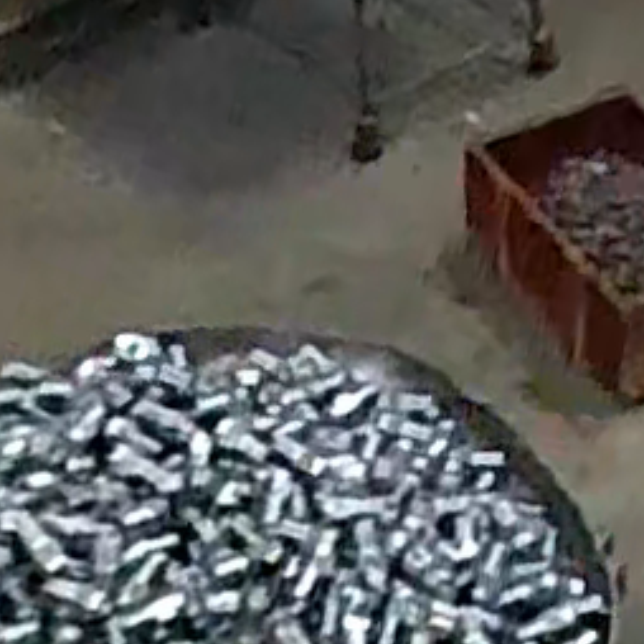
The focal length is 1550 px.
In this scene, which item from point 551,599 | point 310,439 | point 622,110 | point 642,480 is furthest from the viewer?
point 622,110

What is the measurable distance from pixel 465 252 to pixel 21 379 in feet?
3.308

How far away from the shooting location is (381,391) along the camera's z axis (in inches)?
33.20

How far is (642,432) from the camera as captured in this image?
1699mm

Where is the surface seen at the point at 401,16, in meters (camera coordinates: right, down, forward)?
(0.126, -0.481, 2.442)

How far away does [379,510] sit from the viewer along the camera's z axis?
0.739 meters

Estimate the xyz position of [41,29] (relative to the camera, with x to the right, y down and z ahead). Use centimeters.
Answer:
(-44.4, -46.7, 252.7)

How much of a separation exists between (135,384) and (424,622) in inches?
8.75

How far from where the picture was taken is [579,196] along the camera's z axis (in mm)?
1812

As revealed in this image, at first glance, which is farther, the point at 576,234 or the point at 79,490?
the point at 576,234

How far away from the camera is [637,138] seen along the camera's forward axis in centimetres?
187.6

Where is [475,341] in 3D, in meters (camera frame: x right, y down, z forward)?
(0.182, 0.022, 1.830)

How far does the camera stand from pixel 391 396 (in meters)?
0.840

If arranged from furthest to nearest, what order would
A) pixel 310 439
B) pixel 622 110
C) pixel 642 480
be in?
pixel 622 110, pixel 642 480, pixel 310 439

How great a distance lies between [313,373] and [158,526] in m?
0.134

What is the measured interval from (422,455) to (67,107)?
71.27 inches

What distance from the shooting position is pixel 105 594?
29.60 inches

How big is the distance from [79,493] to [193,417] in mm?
71

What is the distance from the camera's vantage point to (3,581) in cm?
75.2

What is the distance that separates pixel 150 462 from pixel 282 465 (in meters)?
0.066

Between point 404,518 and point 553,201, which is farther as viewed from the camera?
point 553,201

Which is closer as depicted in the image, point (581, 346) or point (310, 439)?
point (310, 439)

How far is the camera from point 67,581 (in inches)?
29.66
